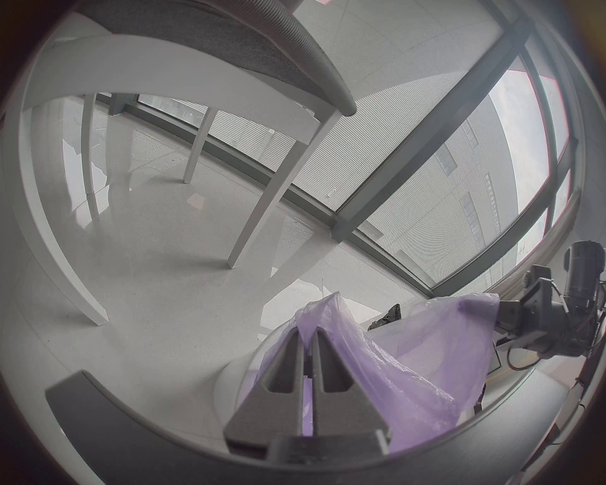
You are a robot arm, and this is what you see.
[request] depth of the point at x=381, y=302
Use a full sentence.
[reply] In this image, the depth of the point at x=381, y=302 is roughly 0.780 m.
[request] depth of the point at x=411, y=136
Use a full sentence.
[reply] In this image, the depth of the point at x=411, y=136 is roughly 0.619 m.
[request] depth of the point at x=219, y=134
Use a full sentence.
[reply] In this image, the depth of the point at x=219, y=134 is roughly 0.677 m.
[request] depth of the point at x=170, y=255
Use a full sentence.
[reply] In this image, the depth of the point at x=170, y=255 is roughly 0.326 m.
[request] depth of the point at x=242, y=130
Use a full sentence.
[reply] In this image, the depth of the point at x=242, y=130 is roughly 0.671 m.
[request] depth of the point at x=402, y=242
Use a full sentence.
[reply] In this image, the depth of the point at x=402, y=242 is roughly 1.052 m.
